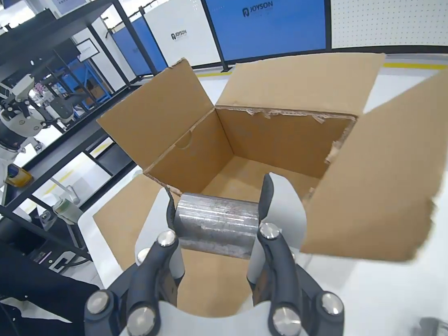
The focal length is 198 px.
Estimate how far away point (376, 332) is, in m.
0.238
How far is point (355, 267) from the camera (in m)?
0.291
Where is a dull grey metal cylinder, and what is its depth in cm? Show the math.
Pixel: (215, 225)
Endpoints: (210, 253), (220, 197)
Span in pixels = sqrt((220 - 210)**2 + (253 - 197)**2) = 57 px
True span ~ 3.3 cm
Depth = focal length * true span / span in pixels = 198 * 3.3 / 57 = 11.5 cm
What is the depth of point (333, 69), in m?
0.319
